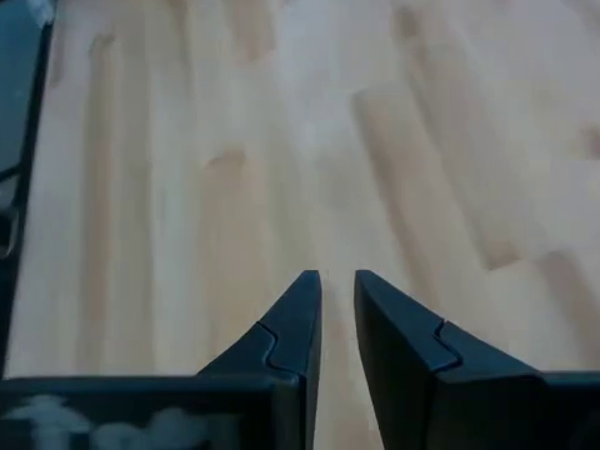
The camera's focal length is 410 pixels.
Calculate the distance from the surface at (419, 370) to the surface at (448, 55).
(A) 17 centimeters
(B) 28 centimeters
-> B
Depth to the surface at (325, 76), please.
(A) 20 centimeters
(B) 32 centimeters
(C) 50 centimeters
(D) 13 centimeters
-> B
How much is the distance from the surface at (140, 195) to the surface at (368, 109)?
(A) 41 centimeters
(B) 20 centimeters
-> B
Is the surface at (485, 330) in front of the surface at (140, 195), as seen from the camera?
(A) No
(B) Yes
-> B
Tell me how far into the scene the surface at (120, 81) sits, measured from the camera.
(A) 41 centimeters
(B) 106 centimeters
(C) 66 centimeters
-> A
